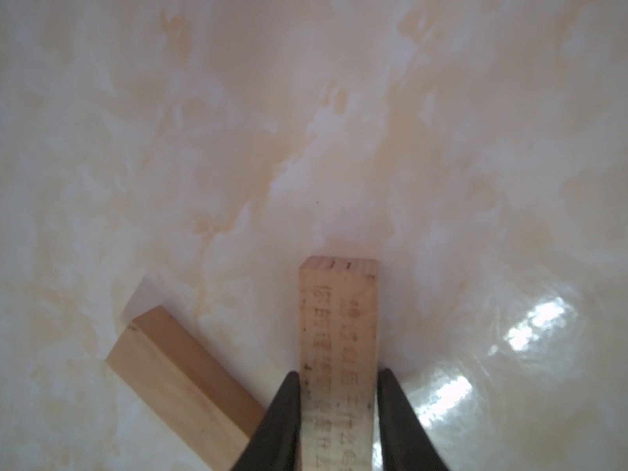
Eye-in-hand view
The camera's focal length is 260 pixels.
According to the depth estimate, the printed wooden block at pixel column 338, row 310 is 7.9 centimetres from the camera.
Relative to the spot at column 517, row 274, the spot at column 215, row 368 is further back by 3.3 centimetres.
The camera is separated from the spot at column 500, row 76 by 7.0 centimetres.
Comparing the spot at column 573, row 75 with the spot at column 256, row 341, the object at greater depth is the spot at column 256, row 341.
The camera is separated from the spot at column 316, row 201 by 9.0 centimetres.
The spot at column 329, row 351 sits 8.2 centimetres from the camera.
